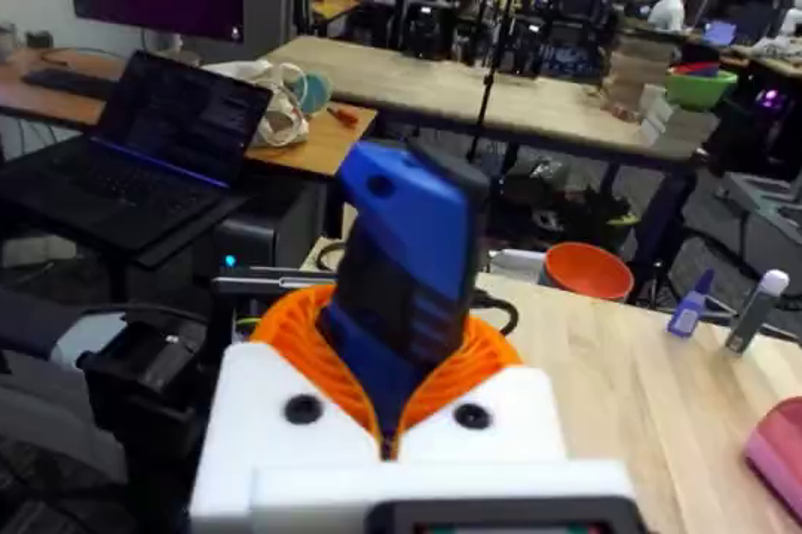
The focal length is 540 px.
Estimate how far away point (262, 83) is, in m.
1.368
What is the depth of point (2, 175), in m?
0.856
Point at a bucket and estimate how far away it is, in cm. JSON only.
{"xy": [585, 272], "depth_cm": 98.9}
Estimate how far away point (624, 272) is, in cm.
96.2
